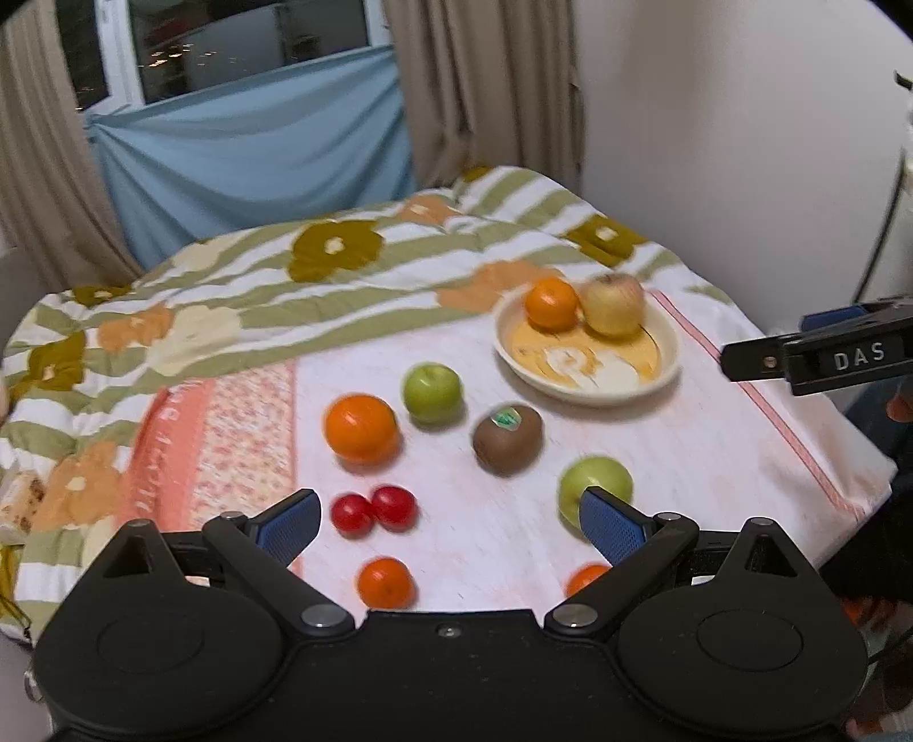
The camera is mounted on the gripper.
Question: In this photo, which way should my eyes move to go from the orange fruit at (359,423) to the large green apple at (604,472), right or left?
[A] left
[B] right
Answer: [B] right

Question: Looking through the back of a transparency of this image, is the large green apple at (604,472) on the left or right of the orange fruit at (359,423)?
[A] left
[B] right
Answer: [A] left

